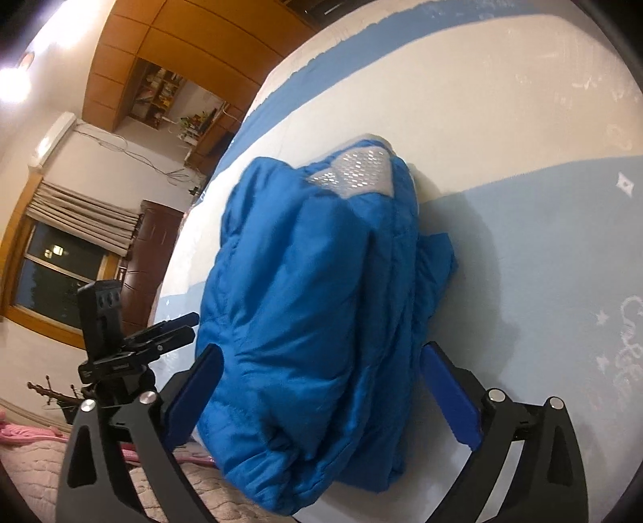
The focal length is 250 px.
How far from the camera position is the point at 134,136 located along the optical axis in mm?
2014

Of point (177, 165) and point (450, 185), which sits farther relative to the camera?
point (177, 165)

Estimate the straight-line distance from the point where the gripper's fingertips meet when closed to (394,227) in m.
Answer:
0.07

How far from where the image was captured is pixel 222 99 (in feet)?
5.49

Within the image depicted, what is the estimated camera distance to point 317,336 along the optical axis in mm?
110

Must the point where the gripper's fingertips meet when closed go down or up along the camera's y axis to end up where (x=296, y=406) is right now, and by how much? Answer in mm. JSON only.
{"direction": "down", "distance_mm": 27}

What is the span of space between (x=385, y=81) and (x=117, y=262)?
2728 millimetres

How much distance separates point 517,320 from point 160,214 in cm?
284.9

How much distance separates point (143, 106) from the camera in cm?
187.5

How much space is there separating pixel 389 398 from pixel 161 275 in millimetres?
2638

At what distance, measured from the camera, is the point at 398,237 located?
5.13 inches

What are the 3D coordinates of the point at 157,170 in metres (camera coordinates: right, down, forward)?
(-1.947, -1.224, 2.267)

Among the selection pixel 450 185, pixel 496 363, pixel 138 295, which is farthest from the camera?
pixel 138 295

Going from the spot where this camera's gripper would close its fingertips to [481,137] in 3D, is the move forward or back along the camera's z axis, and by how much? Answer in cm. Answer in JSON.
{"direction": "forward", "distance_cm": 2.5}

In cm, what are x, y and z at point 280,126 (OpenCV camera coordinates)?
(-8.8, -30.7, 44.7)

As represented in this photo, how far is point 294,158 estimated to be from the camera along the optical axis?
1.153 ft

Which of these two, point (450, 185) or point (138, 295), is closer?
point (450, 185)

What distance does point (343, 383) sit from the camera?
11.1cm

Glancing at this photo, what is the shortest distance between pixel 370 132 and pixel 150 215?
2672 millimetres

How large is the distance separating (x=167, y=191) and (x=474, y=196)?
305.0 cm

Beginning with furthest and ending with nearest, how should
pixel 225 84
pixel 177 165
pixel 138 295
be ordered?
pixel 177 165 > pixel 138 295 > pixel 225 84

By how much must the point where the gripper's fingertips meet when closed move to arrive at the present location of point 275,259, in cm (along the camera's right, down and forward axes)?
(-2.6, -4.4, 0.3)

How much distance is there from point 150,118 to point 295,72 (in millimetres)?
2874

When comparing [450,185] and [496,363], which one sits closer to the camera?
[496,363]

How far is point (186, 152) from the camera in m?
2.50

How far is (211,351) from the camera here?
0.10 m

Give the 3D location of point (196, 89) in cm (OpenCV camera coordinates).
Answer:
(-140.8, -206.8, 192.5)
